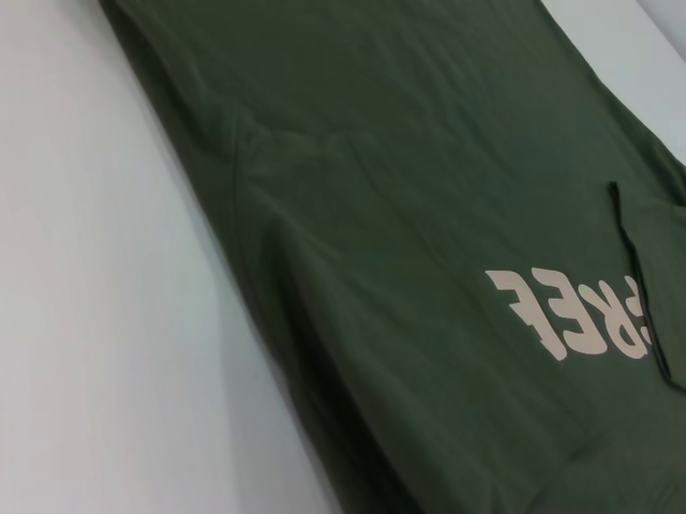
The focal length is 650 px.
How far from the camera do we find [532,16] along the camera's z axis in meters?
0.625

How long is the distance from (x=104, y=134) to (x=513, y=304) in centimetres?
20.4

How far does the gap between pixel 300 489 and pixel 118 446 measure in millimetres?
58

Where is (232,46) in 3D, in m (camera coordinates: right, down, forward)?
(-0.051, -0.106, 0.326)

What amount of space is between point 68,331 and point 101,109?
0.327 ft

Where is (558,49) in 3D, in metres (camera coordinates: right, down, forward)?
(0.205, -0.195, 0.607)

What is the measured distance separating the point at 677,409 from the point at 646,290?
8.7 cm

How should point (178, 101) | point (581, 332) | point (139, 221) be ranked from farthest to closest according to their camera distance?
point (581, 332)
point (178, 101)
point (139, 221)

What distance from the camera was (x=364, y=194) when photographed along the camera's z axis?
1.027ft

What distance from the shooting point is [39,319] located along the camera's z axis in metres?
0.193

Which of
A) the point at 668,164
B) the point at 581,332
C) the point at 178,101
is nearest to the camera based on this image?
the point at 178,101

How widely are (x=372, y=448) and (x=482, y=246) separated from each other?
15.2cm

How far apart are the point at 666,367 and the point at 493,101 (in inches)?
8.20

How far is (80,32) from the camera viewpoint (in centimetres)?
27.4

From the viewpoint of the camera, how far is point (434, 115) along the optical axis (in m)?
0.401

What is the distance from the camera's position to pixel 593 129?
530mm

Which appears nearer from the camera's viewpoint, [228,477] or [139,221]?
[228,477]

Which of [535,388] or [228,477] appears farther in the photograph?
[535,388]

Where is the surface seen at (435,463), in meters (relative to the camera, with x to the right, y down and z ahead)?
(0.035, 0.071, 0.230)

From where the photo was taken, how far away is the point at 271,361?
0.230 meters

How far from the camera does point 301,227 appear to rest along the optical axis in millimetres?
273

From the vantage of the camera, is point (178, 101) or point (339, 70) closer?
point (178, 101)

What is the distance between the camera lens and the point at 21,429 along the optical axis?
173 mm
